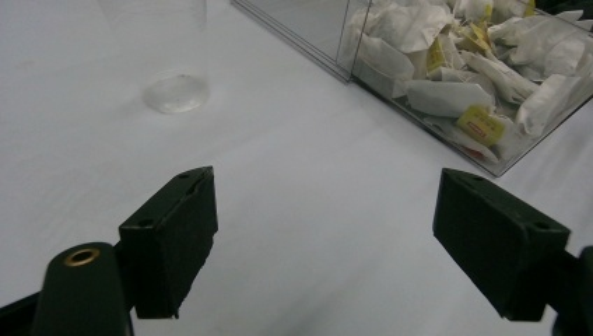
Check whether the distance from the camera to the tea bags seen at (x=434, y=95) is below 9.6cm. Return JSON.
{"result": false}

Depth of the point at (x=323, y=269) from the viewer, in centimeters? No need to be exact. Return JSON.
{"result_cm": 16}

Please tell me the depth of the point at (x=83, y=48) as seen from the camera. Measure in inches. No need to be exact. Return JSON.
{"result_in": 10}

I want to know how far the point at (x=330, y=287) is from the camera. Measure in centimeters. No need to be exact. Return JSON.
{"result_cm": 15}

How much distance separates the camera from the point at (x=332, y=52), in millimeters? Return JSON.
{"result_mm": 271}

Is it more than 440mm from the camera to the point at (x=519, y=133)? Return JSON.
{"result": false}

